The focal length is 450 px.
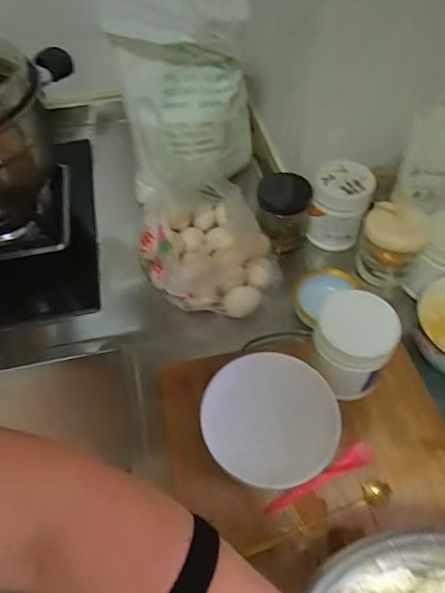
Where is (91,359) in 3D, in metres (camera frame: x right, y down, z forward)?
(-0.184, 0.088, 0.626)

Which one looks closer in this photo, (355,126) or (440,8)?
(440,8)

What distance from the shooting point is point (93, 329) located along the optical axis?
0.64 metres

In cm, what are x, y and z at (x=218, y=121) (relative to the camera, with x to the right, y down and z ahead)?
(-0.7, -25.9, 66.1)

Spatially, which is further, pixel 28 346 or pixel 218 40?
pixel 28 346

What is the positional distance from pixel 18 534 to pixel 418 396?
0.48 metres

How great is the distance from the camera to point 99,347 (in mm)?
631

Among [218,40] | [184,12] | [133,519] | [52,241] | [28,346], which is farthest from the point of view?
[52,241]

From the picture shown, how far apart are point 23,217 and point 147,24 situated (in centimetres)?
35.1

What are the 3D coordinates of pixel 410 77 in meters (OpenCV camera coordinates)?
(0.283, -0.331, 0.674)

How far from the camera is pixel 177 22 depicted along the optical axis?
0.53 meters

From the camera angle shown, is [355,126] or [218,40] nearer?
[218,40]

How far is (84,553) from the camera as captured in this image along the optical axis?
25.4 centimetres

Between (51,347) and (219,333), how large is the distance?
242mm

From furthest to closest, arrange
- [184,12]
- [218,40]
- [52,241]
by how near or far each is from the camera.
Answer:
[52,241] → [218,40] → [184,12]

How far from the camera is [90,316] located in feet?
2.15

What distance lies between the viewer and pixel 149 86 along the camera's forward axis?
628mm

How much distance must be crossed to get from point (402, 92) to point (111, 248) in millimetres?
637

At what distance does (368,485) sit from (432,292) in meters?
0.27

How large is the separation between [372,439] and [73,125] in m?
0.81

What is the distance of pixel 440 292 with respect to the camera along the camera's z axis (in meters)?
0.60

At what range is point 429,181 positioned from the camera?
603 millimetres

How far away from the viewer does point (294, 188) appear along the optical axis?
685mm
